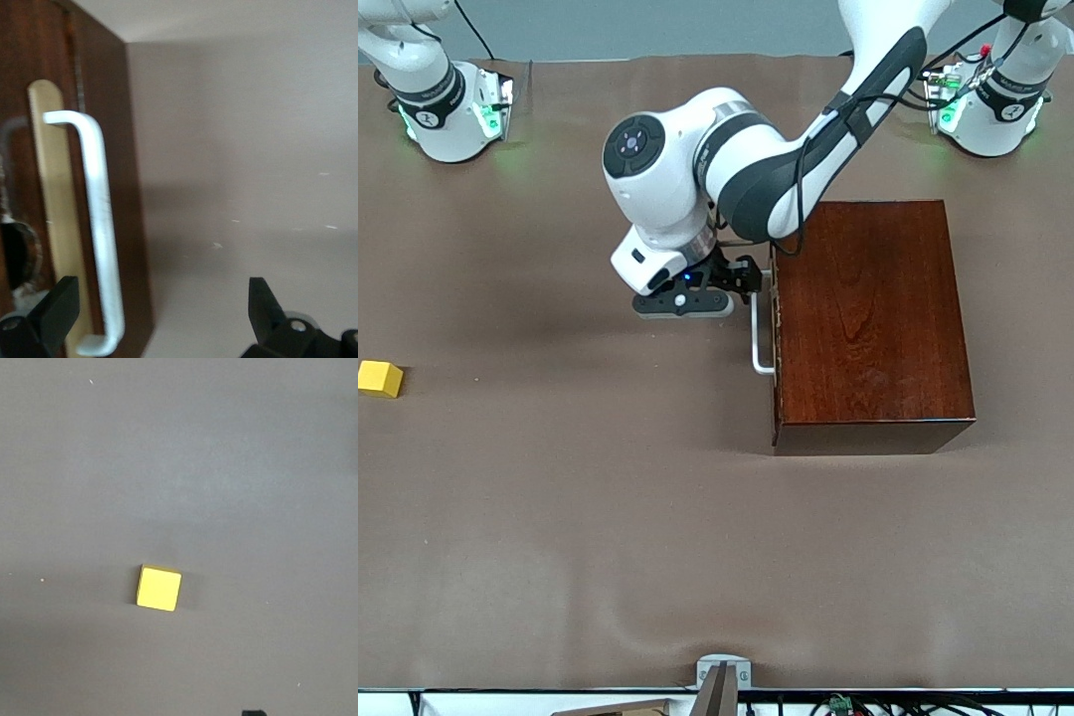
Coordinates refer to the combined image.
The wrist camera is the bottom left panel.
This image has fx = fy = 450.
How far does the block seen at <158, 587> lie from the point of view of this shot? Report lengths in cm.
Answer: 57.7
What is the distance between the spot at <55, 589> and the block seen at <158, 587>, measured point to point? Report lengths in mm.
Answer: 150
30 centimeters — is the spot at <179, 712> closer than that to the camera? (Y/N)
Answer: N
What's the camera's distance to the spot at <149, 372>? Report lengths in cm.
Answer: 60.6
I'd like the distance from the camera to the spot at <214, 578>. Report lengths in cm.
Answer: 63.4
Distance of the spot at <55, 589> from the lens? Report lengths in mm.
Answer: 615
